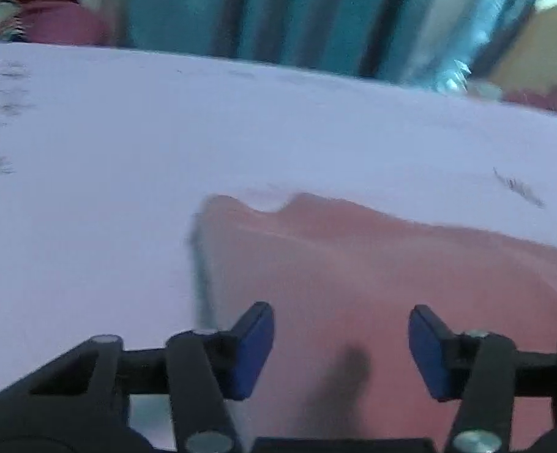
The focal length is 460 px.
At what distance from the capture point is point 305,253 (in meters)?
0.21

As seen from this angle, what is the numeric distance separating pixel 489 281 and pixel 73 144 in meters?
0.27

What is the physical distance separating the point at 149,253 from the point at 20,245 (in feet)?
0.23

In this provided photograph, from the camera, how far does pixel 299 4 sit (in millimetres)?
1104

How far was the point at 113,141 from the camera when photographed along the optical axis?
28.0cm

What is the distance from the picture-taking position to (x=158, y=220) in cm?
23.6

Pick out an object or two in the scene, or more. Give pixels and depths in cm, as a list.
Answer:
- flowered bed sheet (109, 170): 25.8 cm
- pink knit garment (386, 273): 21.3 cm

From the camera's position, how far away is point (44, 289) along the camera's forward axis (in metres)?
0.19

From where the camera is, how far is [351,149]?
33.8cm

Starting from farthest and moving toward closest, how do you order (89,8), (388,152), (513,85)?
(513,85), (89,8), (388,152)

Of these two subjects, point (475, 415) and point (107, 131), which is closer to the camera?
point (475, 415)

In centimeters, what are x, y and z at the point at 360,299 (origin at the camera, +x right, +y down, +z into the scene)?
(3.6, 3.3, 19.6)

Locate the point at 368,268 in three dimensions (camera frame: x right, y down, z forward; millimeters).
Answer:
(43, 20, 214)

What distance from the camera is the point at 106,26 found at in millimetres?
1100

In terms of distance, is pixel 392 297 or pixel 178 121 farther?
pixel 178 121

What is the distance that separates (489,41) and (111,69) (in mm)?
1202

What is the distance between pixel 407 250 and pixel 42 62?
1.116ft

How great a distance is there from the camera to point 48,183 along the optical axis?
0.777ft
